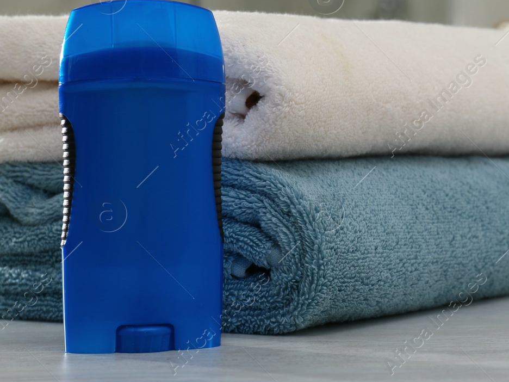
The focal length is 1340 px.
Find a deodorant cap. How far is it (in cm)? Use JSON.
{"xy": [142, 42], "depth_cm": 48.9}
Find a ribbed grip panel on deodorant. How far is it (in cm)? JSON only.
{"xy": [67, 174], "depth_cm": 50.0}
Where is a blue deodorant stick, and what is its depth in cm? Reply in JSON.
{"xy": [141, 176], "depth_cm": 49.4}
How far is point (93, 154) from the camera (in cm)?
49.5
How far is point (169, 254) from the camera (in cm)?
49.6
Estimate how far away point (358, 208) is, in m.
0.568
